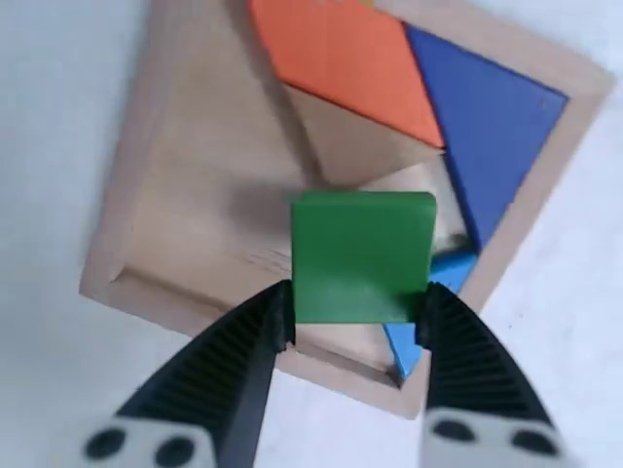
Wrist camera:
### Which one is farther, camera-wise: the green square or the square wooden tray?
the square wooden tray

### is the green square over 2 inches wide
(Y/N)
N

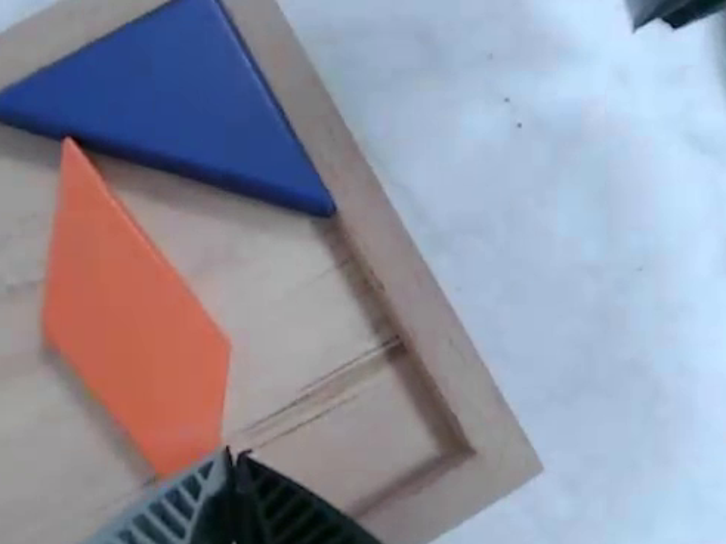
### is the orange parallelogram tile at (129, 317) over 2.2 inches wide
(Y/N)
N

